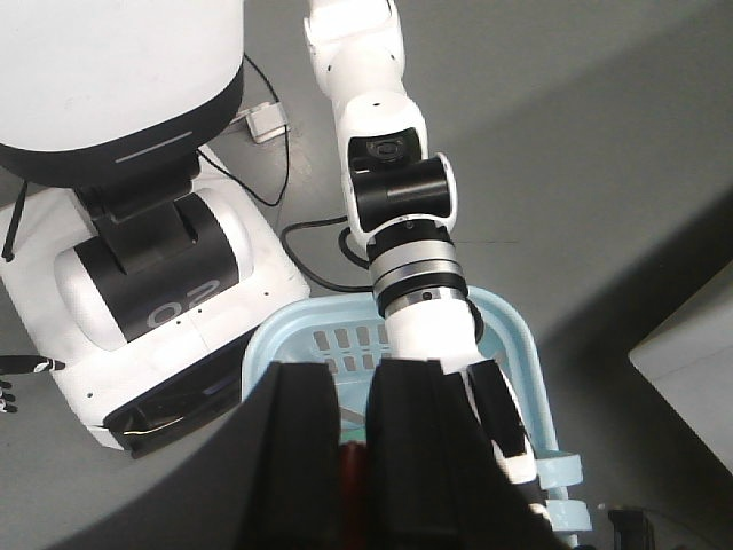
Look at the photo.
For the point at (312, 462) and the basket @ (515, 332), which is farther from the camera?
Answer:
The basket @ (515, 332).
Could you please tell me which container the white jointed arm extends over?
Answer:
The light blue basket
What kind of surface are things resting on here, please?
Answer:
A plain grey floor
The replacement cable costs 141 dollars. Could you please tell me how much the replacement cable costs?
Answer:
141 dollars
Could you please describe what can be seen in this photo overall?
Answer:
A white and black robot with a jointed arm is seen from above, beside a light blue plastic basket on a grey floor. Black gripper fingers reach in from the bottom edge, with something dark red between them. Black cables and a small white connector or box lie on the floor behind the basket.
